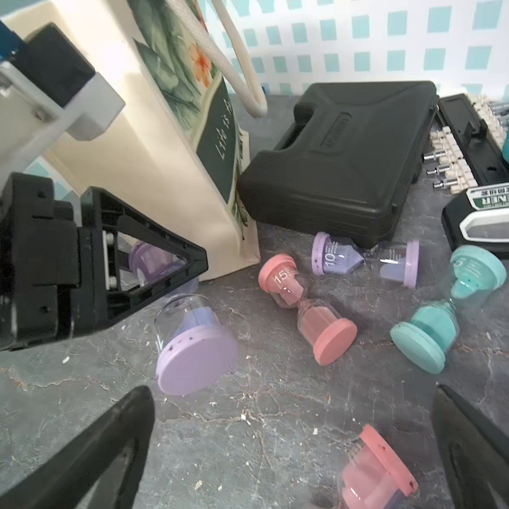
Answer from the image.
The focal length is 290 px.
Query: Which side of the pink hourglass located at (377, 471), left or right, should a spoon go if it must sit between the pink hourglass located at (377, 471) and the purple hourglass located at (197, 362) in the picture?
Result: left
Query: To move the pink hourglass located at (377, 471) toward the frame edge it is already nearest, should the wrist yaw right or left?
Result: left
